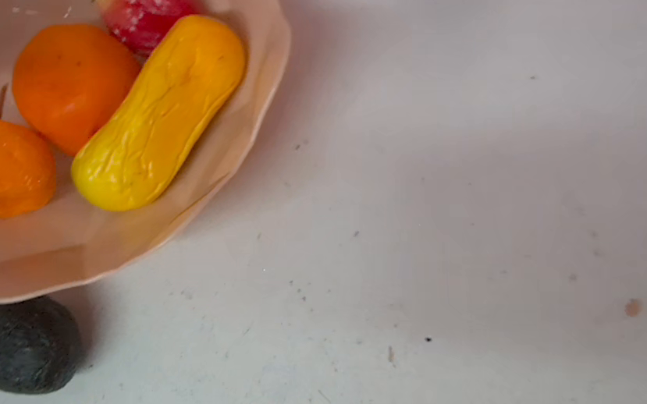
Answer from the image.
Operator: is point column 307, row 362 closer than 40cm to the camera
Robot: Yes
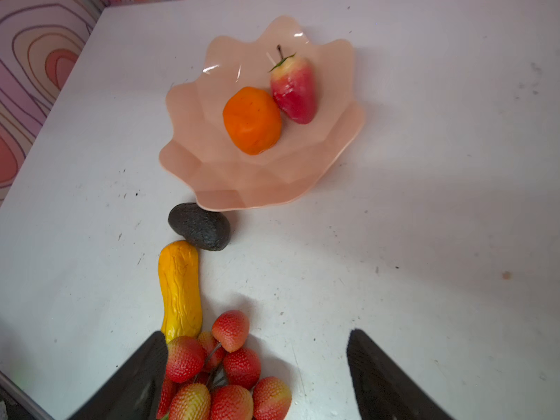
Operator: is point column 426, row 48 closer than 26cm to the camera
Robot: No
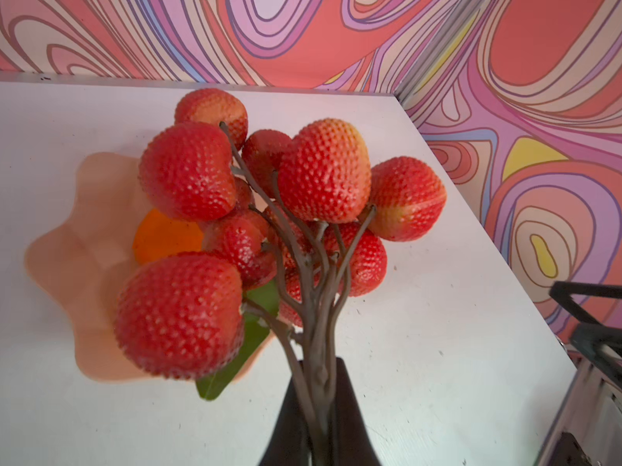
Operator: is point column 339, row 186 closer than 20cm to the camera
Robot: Yes
